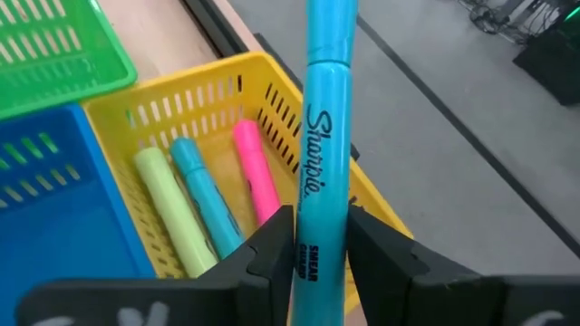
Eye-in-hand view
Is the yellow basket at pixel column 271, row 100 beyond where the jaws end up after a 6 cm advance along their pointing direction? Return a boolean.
true

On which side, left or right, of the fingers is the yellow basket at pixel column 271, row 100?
left

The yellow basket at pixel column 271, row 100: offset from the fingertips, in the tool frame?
left by 2.4 cm, up by 2.7 cm, forward by 10.7 cm

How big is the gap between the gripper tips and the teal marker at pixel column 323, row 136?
3.3 cm

